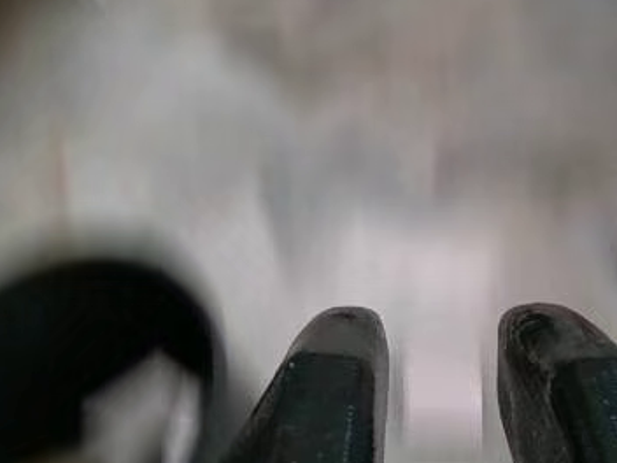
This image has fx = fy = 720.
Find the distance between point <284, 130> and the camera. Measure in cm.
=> Around 102.8 cm
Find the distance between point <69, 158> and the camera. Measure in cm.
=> Around 110.8 cm
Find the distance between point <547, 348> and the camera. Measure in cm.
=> Around 7.7 cm
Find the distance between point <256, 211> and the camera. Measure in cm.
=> Around 96.6 cm
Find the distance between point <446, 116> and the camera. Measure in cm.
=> Around 96.7 cm
